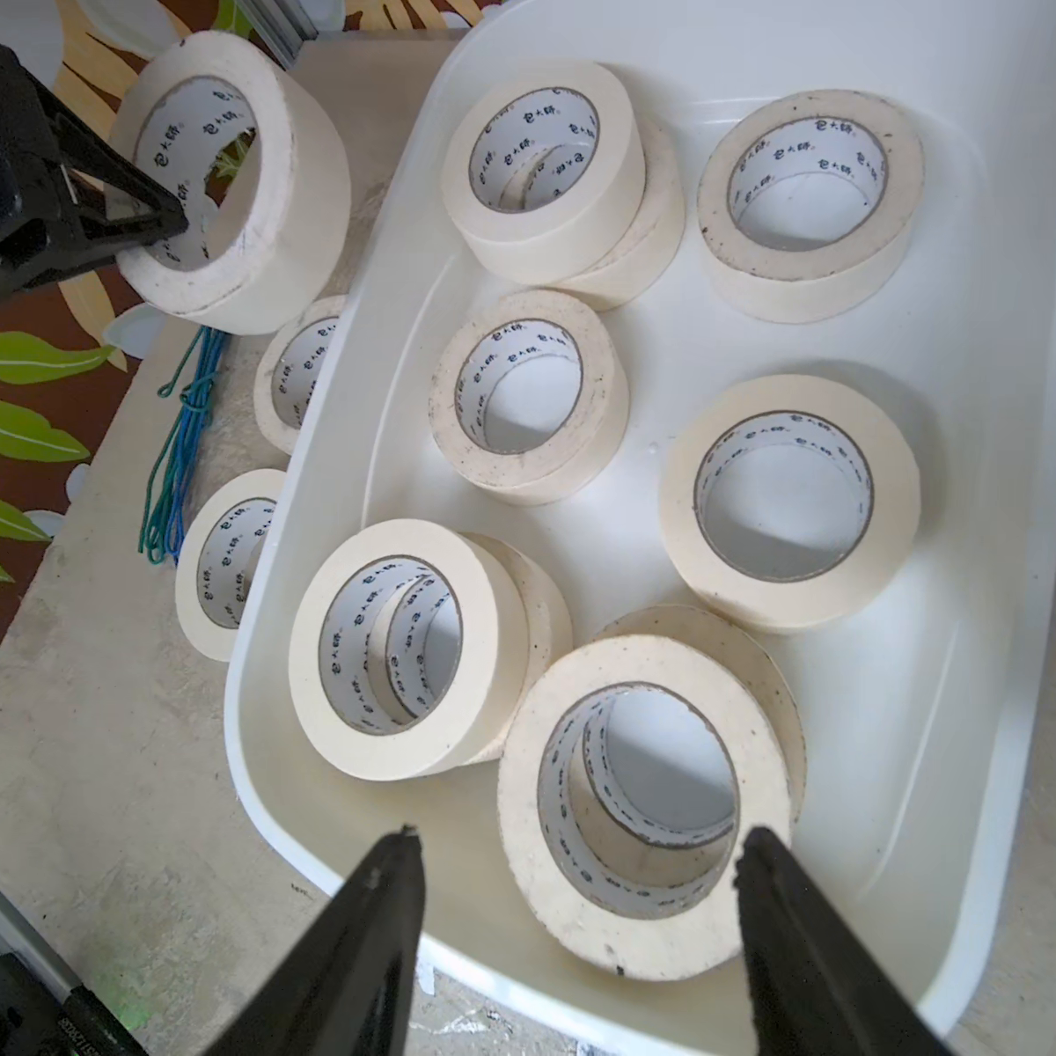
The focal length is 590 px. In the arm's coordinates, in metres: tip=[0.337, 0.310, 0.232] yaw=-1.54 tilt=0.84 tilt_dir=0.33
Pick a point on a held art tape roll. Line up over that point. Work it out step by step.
Held art tape roll: at (280, 183)
Spot straight below the gripper: (711, 785)
Gap right in the image ≈ -0.150 m
Gap up in the image ≈ 0.229 m
Image right, in the arm's axes = (cos(yaw), sin(yaw)) = (cos(-1.54), sin(-1.54)) = (0.031, -1.000)
Image up, in the arm's axes = (-sin(yaw), cos(yaw)) = (1.000, 0.031)
Move = gap right × image right + gap up × image up = -0.150 × (0.031, -1.000) + 0.229 × (1.000, 0.031) = (0.224, 0.157) m
New position = tip + move = (0.337, 0.310) + (0.224, 0.157) = (0.561, 0.467) m
Distance to move = √(0.224² + 0.157²) = 0.274 m
Lined up to begin with (within 0.02 m)? 0.274 ≥ 0.02, so no
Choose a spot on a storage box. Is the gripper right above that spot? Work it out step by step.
Storage box: at (1010, 457)
Spot straight below the gripper: (711, 785)
Gap right in the image ≈ 0.127 m
Gap up in the image ≈ 0.115 m
Image right, in the arm's axes = (cos(yaw), sin(yaw)) = (cos(-1.54), sin(-1.54)) = (0.031, -1.000)
Image up, in the arm's axes = (-sin(yaw), cos(yaw)) = (1.000, 0.031)
Move = gap right × image right + gap up × image up = 0.127 × (0.031, -1.000) + 0.115 × (1.000, 0.031) = (0.119, -0.123) m
New position = tip + move = (0.337, 0.310) + (0.119, -0.123) = (0.456, 0.187) m
Distance to move = √(0.119² + (-0.123)²) = 0.171 m
Lined up (within 0.02 m)? 0.171 ≥ 0.02, so no
